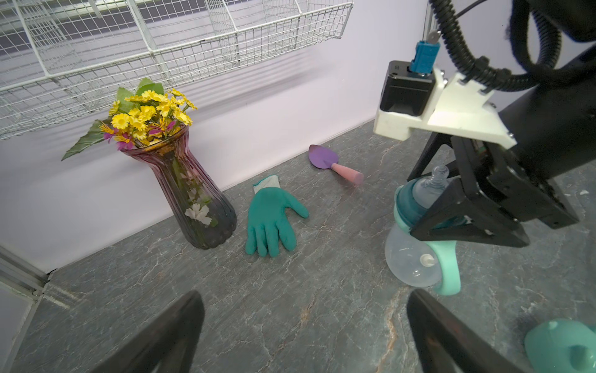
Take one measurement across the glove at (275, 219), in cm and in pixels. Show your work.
True size ≈ 13.8 cm
Opposite edges: (260, 256), (287, 191)
Size in the image = √((287 − 260)² + (256 − 191)²) = 70 px
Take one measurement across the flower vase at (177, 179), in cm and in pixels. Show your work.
True size ≈ 20.5 cm
Opposite edges: (157, 142), (215, 246)
Size in the image = √((215 − 157)² + (246 − 142)²) = 119 px
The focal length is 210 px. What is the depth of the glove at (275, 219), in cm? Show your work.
Depth = focal length × true size / size in the image = 210 × 13.8 / 70 = 41.4 cm
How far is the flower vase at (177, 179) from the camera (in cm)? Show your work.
Depth = focal length × true size / size in the image = 210 × 20.5 / 119 = 36.2 cm
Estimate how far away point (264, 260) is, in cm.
37.1
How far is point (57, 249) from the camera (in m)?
0.456
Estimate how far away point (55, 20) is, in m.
0.324
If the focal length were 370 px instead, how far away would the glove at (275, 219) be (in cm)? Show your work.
Depth = focal length × true size / size in the image = 370 × 13.8 / 70 = 72.9 cm
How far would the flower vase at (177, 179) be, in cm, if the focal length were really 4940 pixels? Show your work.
Depth = focal length × true size / size in the image = 4940 × 20.5 / 119 = 851.0 cm
